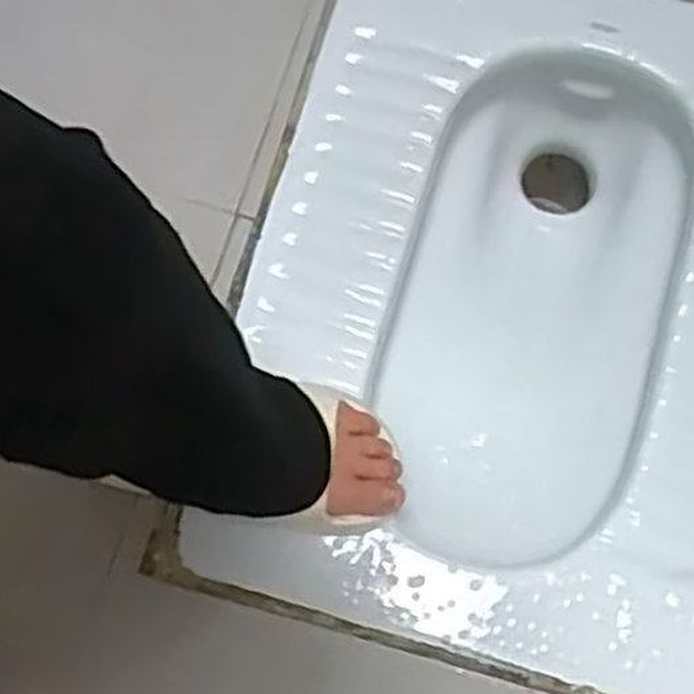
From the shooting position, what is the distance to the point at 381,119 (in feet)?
2.600

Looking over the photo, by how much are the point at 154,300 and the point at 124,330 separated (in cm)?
2.8

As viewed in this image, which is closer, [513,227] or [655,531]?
[655,531]

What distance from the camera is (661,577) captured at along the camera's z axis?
69.5cm

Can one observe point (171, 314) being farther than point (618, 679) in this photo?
No

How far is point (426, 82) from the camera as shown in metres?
0.796

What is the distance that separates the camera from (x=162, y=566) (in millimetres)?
709

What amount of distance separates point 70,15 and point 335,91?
526mm

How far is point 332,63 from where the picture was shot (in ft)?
2.609

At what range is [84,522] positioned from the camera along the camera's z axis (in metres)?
0.709

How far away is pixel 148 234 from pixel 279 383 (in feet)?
0.523

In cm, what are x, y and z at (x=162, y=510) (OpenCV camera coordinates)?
(-13.4, 11.9, 71.9)

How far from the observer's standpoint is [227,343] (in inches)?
23.83

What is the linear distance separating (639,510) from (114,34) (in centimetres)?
82.6

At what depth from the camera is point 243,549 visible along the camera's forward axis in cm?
71.3

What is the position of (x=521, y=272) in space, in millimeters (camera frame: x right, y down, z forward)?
(156, -66, 879)

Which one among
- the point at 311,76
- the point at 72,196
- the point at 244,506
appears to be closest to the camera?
the point at 72,196

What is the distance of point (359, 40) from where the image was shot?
805mm

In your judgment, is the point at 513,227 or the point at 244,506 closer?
the point at 244,506

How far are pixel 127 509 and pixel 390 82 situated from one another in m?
0.390

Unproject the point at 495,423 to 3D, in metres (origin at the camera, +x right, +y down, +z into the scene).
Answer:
(0.125, 0.064, 0.816)

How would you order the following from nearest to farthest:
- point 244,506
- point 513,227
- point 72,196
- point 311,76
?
point 72,196 → point 244,506 → point 311,76 → point 513,227
